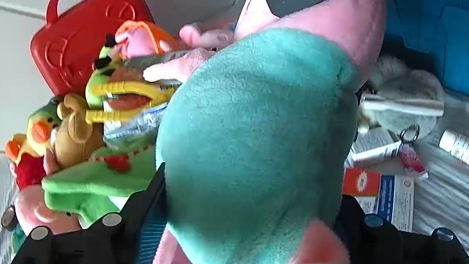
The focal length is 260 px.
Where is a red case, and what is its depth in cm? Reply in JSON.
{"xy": [65, 47], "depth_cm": 45.6}
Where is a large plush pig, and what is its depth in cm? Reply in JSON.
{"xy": [256, 133], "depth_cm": 8.3}
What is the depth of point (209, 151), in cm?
8.6
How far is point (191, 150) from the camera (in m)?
0.090
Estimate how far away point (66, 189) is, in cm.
18.4
